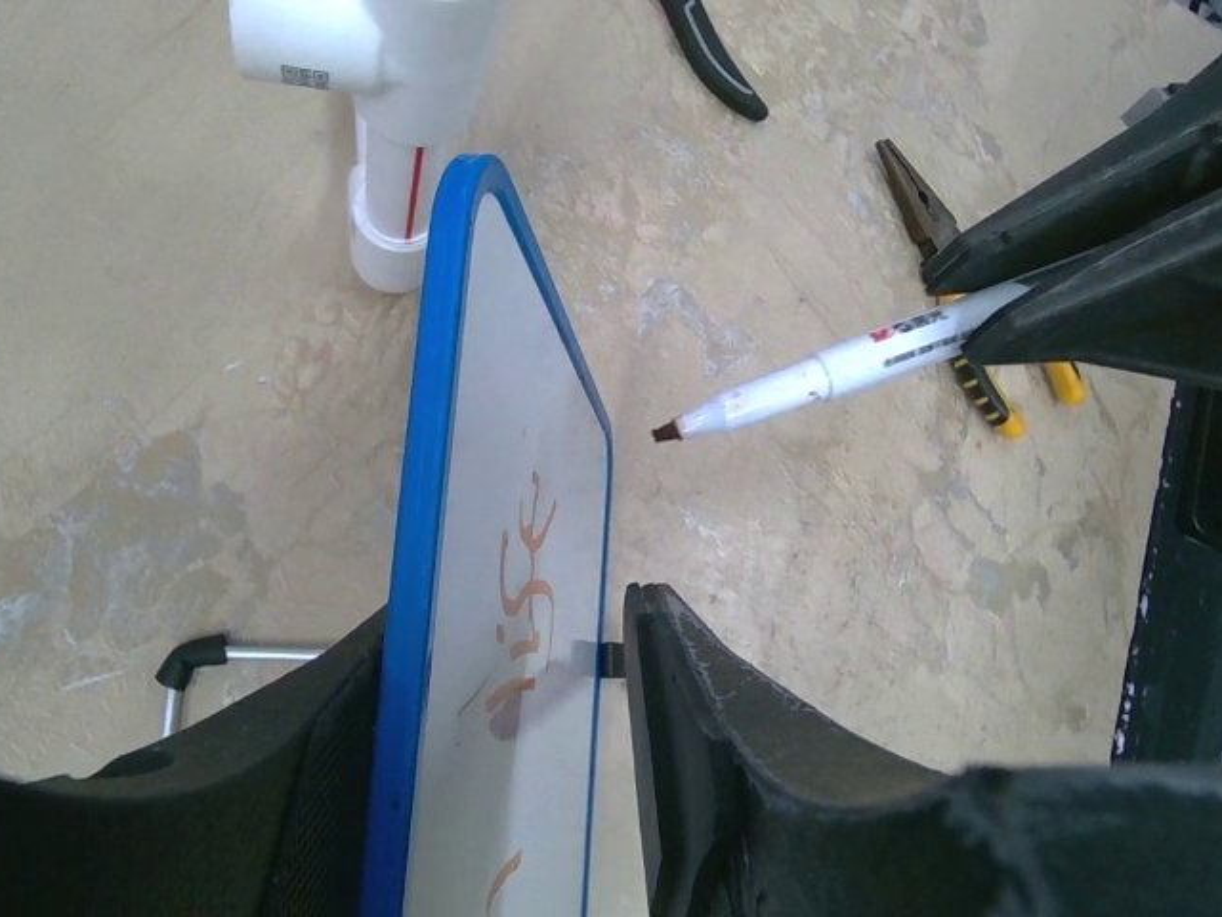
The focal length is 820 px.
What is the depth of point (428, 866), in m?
0.11
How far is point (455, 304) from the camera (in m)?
0.11
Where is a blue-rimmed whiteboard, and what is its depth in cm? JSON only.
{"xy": [495, 616], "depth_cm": 14.2}
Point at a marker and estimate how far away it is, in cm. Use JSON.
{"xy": [917, 342], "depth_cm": 14.8}
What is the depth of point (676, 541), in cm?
35.0
